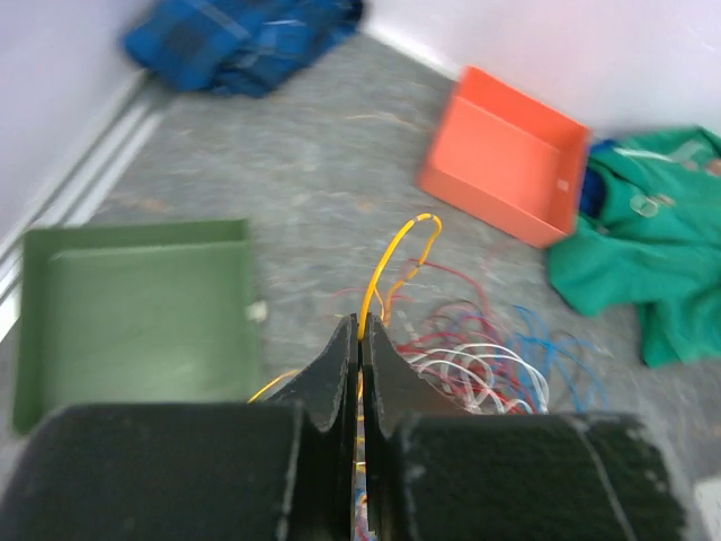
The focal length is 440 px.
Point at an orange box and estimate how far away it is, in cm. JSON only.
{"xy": [507, 157], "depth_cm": 63.8}
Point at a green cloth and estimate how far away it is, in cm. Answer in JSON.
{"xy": [657, 259], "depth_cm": 53.7}
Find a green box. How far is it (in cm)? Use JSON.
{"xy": [133, 310], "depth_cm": 44.1}
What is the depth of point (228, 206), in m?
0.50
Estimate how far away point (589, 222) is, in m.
0.58
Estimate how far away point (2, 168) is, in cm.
42.4
